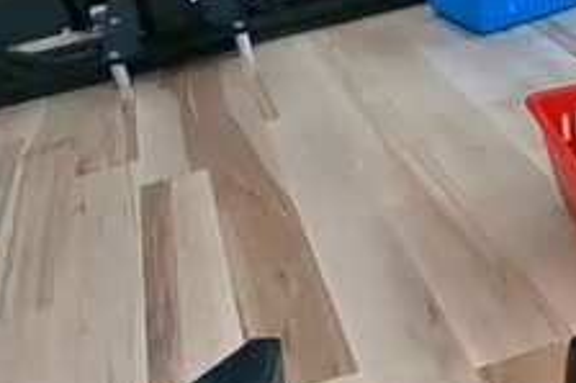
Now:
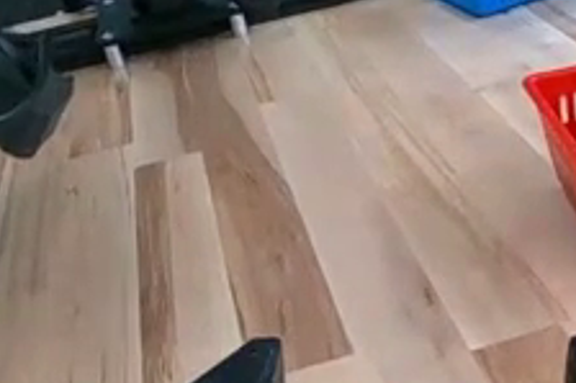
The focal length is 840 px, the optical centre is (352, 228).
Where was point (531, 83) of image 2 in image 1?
[533, 101]
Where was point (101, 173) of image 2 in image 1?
[107, 191]
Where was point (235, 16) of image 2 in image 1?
[240, 35]
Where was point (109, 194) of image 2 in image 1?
[115, 212]
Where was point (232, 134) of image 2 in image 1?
[237, 152]
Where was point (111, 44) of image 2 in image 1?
[118, 63]
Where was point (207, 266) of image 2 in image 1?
[212, 283]
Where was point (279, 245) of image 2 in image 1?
[283, 262]
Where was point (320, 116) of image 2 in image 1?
[324, 134]
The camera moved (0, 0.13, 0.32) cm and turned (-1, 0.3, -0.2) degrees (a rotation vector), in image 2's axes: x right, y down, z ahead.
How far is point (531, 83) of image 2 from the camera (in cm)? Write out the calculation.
Match in image 1: (533, 101)
Lens distortion: small
Without the rotation = (533, 101) rotated by (1, -0.3, 0.2) degrees = (529, 87)
Disparity in y = 87 - 83 = 4 px, too small to triangulate
Depth ≈ 39.8 cm
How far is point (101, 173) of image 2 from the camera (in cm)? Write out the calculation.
Match in image 1: (107, 191)
Lens distortion: small
Without the rotation = (107, 191) rotated by (1, -0.3, 0.2) degrees = (102, 175)
Disparity in y = 175 - 173 = 2 px, too small to triangulate
Depth ≈ 52.9 cm
